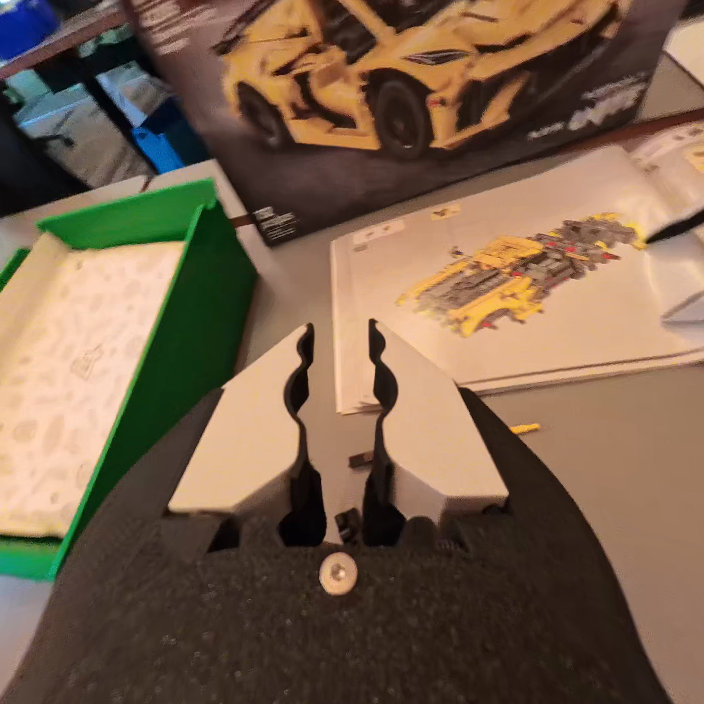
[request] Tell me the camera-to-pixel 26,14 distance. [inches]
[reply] About 47.5 inches
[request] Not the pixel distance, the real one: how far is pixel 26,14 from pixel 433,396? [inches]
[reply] About 84.8 inches
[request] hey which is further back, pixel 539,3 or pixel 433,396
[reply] Pixel 539,3
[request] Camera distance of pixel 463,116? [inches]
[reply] About 10.9 inches
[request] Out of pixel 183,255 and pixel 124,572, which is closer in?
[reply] Pixel 124,572
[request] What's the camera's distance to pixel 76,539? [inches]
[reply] About 5.7 inches
